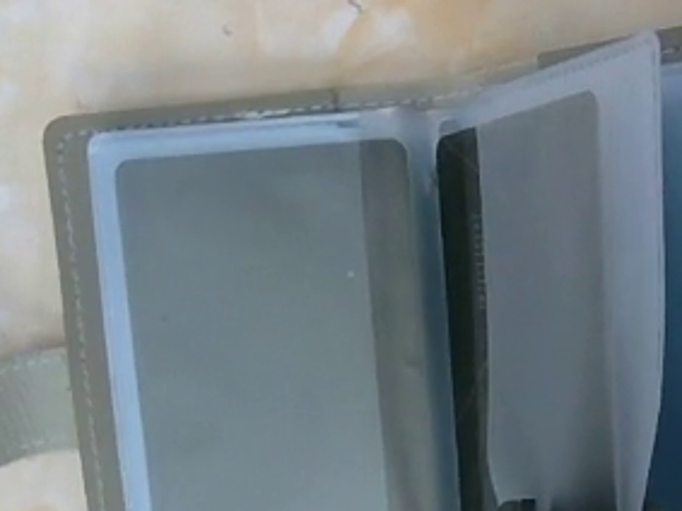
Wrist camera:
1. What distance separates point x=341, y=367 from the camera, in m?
around 0.178m
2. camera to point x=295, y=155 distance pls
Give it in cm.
around 17.9cm
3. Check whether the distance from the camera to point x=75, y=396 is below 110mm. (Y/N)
N
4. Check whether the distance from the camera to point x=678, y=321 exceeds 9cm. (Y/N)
Y
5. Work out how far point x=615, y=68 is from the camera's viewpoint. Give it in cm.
around 13.3cm
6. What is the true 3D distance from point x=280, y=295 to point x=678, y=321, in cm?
around 7.0cm
